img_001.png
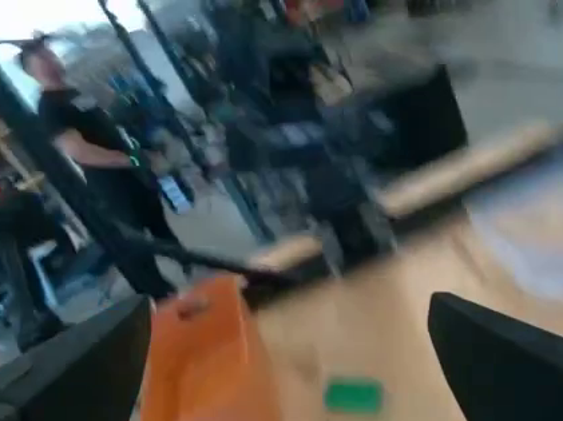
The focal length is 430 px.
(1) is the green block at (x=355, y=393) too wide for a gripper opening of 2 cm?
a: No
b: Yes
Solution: b
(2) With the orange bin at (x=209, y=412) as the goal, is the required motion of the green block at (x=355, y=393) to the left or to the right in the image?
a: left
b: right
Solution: a
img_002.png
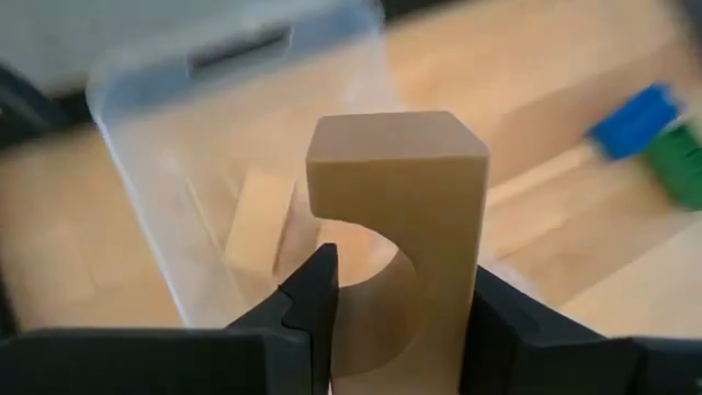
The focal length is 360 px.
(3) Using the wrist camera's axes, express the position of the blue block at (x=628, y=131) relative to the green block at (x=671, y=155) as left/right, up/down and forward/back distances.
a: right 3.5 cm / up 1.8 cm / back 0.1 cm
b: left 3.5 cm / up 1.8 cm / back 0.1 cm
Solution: b
